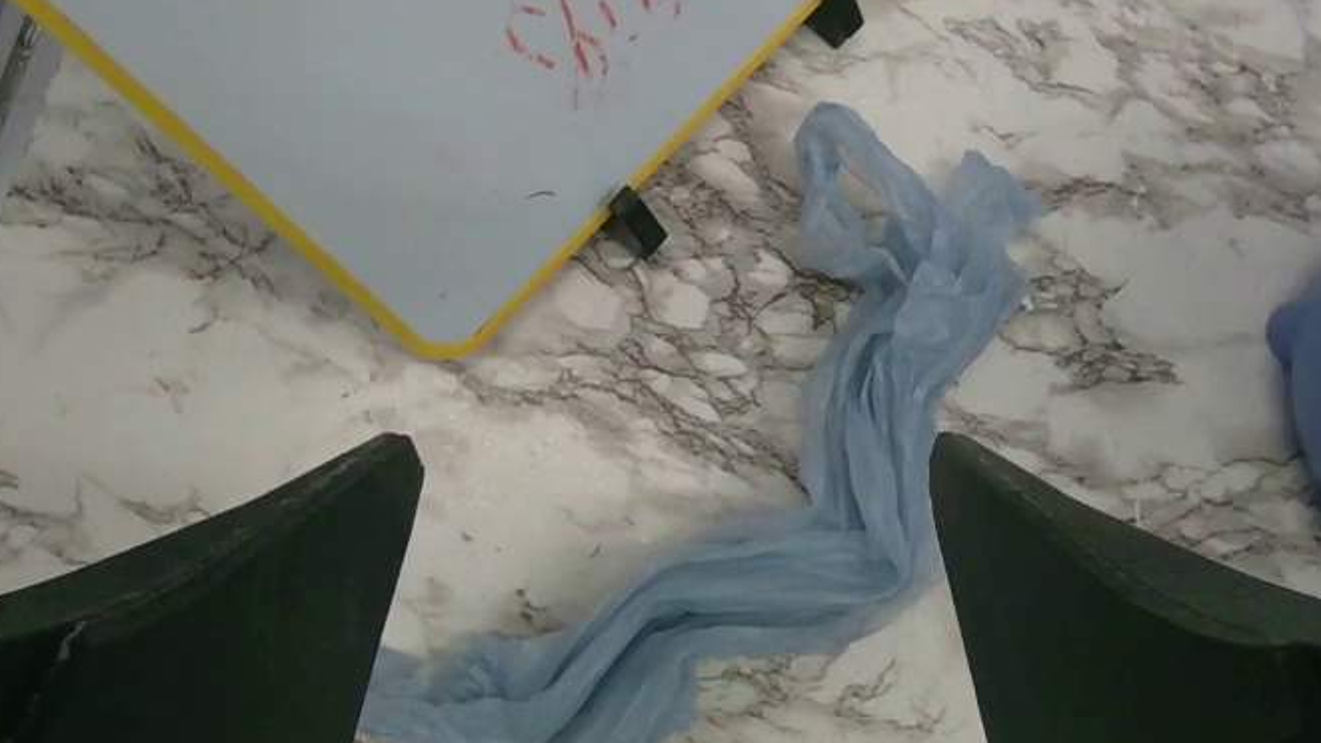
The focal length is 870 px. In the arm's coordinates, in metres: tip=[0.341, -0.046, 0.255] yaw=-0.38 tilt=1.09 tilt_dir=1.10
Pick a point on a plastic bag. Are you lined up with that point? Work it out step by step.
Plastic bag: pixel (538, 718)
Where the gripper would land, going straight down: (595, 499)
Error right in the image ≈ -0.022 m
Error up in the image ≈ -0.081 m
Image right, in the arm's axes = (cos(yaw), sin(yaw)) = (cos(-0.38), sin(-0.38)) = (0.929, -0.371)
Image up, in the arm's axes = (-sin(yaw), cos(yaw)) = (0.371, 0.929)
Move = error right · image right + error up · image up = -0.022 · (0.929, -0.371) + (-0.081) · (0.371, 0.929) = (-0.050, -0.067) m
Target = tip + move = (0.341, -0.046) + (-0.050, -0.067) = (0.291, -0.113) m
Distance to move = √((-0.050)² + (-0.067)²) = 0.084 m
Lined up (within 0.02 m)? 0.084 ≥ 0.02, so no
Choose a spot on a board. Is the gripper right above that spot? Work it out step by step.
Board: pixel (432, 38)
Where the gripper would land, going straight down: (595, 499)
Error right in the image ≈ -0.065 m
Error up in the image ≈ 0.149 m
Image right, in the arm's axes = (cos(yaw), sin(yaw)) = (cos(-0.38), sin(-0.38)) = (0.929, -0.371)
Image up, in the arm's axes = (-sin(yaw), cos(yaw)) = (0.371, 0.929)
Move = error right · image right + error up · image up = -0.065 · (0.929, -0.371) + 0.149 · (0.371, 0.929) = (-0.005, 0.163) m
Target = tip + move = (0.341, -0.046) + (-0.005, 0.163) = (0.336, 0.117) m
Distance to move = √((-0.005)² + 0.163²) = 0.163 m
Lined up (within 0.02 m)? 0.163 ≥ 0.02, so no
